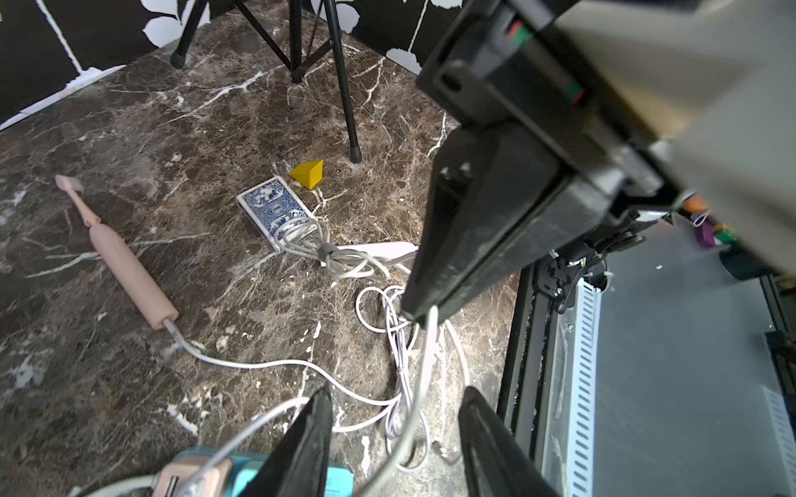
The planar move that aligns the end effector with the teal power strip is 4.9 cm left and 21.3 cm down.
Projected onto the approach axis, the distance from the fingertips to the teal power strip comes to 7.9 cm.
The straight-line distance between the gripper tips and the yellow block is 35.7 cm.
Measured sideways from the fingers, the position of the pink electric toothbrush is 26.4 cm left.
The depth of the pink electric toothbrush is 29.6 cm.
